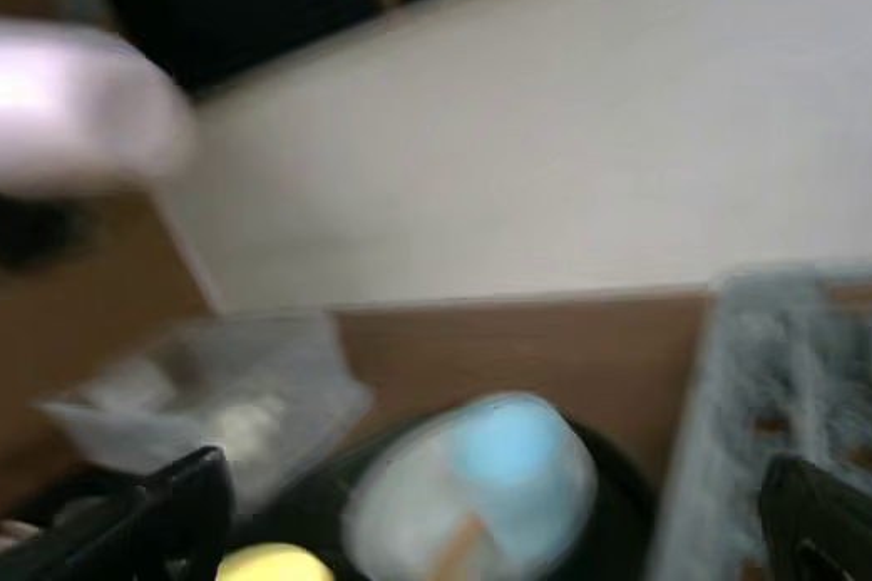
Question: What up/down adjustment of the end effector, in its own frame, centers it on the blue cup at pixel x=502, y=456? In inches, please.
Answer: Down 6.8 in.

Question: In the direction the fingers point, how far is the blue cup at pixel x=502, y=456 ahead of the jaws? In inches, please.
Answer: Around 7.6 in.

